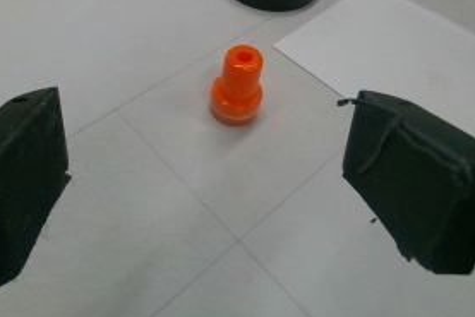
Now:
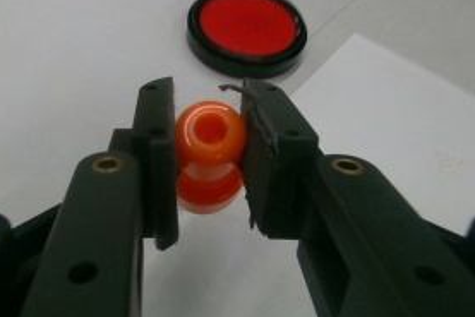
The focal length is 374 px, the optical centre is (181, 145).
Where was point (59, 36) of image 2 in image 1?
out of view
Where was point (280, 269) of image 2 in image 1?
[282, 139]
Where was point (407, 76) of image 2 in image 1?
[412, 16]
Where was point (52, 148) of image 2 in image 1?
[109, 48]
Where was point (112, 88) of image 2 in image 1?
[158, 11]
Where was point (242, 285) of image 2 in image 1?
[251, 146]
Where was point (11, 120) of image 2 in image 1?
[78, 28]
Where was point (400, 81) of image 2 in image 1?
[405, 19]
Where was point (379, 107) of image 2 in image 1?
[383, 36]
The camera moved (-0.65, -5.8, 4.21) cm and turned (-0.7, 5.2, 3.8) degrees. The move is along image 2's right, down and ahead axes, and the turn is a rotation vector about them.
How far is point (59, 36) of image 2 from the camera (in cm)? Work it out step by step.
Match in image 1: out of view, so can't triangulate
Estimated depth ≈ 21.1 cm
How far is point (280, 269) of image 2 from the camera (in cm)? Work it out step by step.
Match in image 1: (282, 139)
Lens distortion: small
Without the rotation = (282, 139) rotated by (0.7, -5.2, -3.8) degrees = (246, 129)
Shift in y = 129 - 269 = -140 px
Pixels from centre = 129 - 145 = -16 px
Depth = (focal length · move down - pixels from centre · move ahead) / shift = (374 · (-5.8) - (-16) · 4.21) / (-140) = (-2169.2 - (-67.36)) / (-140) = -2101.84 / (-140) = 15.0 cm
